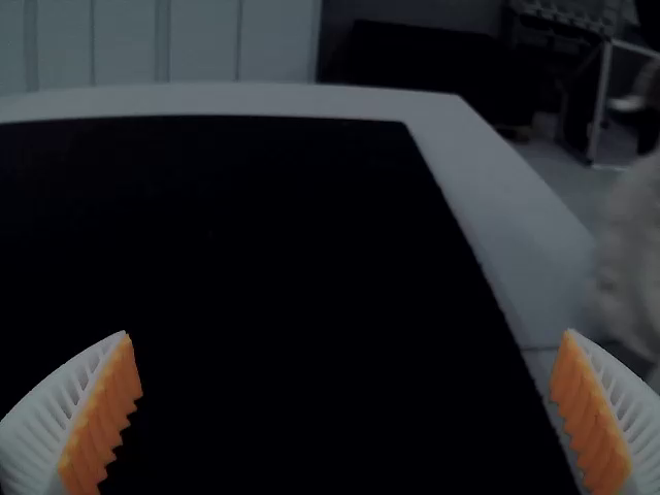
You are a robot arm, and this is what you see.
1. Kindly provide the distance between the surface at (492, 139) and the surface at (147, 56). Answer in meters. Leave out the unit.
2.800
2. Give me the range from the camera to the surface at (552, 244). Answer in meters. Leave out the unit.
0.596
3. need distance the surface at (490, 133) to the surface at (470, 118)
Answer in meters. Leave out the unit.
0.082
4. Do you think the surface at (549, 172) or the surface at (490, 133) is closer to the camera?
surface at (490, 133)
5. The surface at (552, 28) or the surface at (470, 118), farther from camera?
surface at (552, 28)
6. Would the surface at (147, 56) be farther from the viewpoint than the surface at (492, 139)? (yes/no)
Yes.
7. Tell me the distance between the surface at (552, 28) and the surface at (549, 172). Answer in meters. Leave out the unit.
1.309
